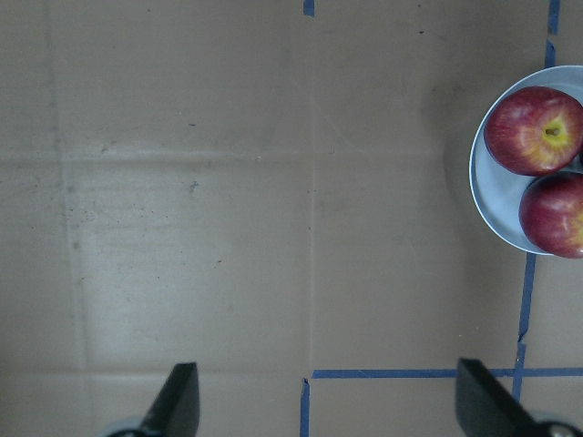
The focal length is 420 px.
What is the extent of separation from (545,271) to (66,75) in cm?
52.4

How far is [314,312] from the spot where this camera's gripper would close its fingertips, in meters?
0.29

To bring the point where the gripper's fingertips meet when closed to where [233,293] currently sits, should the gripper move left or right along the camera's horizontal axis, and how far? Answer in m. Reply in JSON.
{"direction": "left", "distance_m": 0.075}

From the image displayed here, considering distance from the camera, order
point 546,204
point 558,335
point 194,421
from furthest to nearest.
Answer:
point 558,335
point 546,204
point 194,421

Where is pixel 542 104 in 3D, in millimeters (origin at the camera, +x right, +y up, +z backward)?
(207, 95, -351)

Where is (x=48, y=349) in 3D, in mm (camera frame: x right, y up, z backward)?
(-264, -141, -455)

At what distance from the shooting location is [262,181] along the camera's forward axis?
427 mm

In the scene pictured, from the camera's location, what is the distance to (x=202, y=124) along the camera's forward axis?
0.42m

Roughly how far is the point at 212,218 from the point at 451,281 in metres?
0.26

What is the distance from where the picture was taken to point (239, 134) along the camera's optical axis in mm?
419

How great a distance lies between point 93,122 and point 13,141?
0.274ft

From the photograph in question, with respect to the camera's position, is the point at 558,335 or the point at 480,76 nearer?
the point at 480,76

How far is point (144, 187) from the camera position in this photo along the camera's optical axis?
42.7cm

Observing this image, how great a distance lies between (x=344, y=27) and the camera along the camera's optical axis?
1.324 feet

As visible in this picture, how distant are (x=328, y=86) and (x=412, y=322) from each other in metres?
0.26

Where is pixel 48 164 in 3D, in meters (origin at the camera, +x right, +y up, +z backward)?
(-0.244, 0.054, -0.422)

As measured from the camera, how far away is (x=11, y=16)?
399 mm

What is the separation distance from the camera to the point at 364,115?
0.42 meters

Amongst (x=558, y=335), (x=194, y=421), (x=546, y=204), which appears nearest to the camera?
(x=194, y=421)

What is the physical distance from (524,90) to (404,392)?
32.9 cm

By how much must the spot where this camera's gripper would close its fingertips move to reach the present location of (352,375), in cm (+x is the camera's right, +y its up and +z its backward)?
(5.2, -11.4, -30.3)

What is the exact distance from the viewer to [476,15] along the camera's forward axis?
40.2cm

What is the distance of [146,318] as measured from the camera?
1.475 feet

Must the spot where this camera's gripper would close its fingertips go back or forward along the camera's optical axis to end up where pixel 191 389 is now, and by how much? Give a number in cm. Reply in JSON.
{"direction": "back", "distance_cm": 2.3}

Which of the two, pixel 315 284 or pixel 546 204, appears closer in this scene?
pixel 546 204

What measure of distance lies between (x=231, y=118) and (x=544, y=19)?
316 mm

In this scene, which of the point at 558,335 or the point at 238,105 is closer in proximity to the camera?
the point at 238,105
